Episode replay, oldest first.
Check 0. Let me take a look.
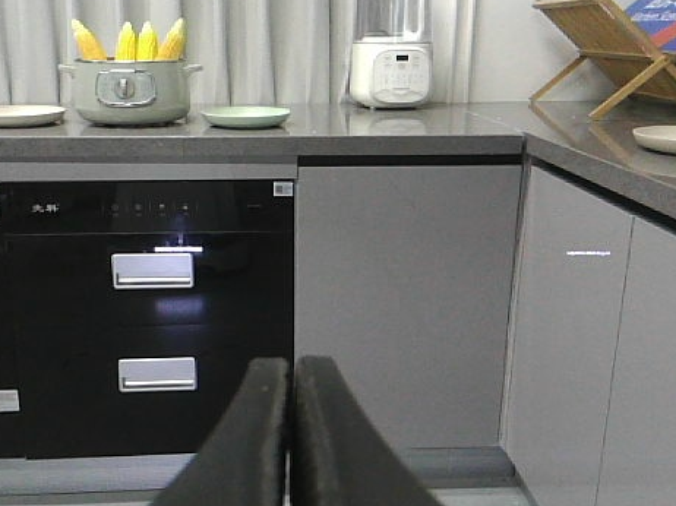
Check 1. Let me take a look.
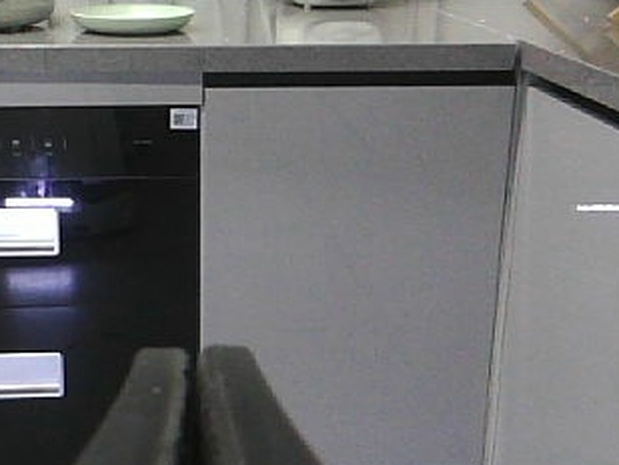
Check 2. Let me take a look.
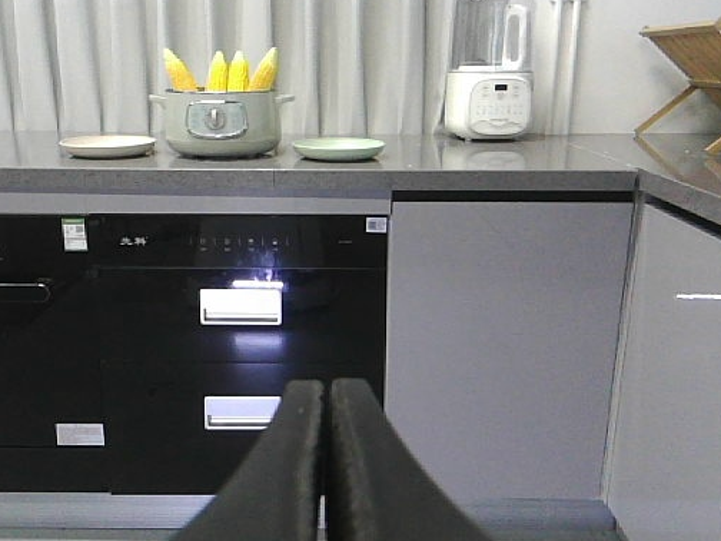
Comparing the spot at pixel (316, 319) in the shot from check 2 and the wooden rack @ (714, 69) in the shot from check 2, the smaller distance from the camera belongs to the spot at pixel (316, 319) in the shot from check 2.
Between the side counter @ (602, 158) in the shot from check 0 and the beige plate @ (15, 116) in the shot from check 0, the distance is 111 centimetres.
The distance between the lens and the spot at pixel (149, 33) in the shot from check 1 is 146 centimetres.
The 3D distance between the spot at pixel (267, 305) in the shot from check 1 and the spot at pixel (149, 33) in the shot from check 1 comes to 46 centimetres.
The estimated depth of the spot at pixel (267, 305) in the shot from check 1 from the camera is 155 centimetres.
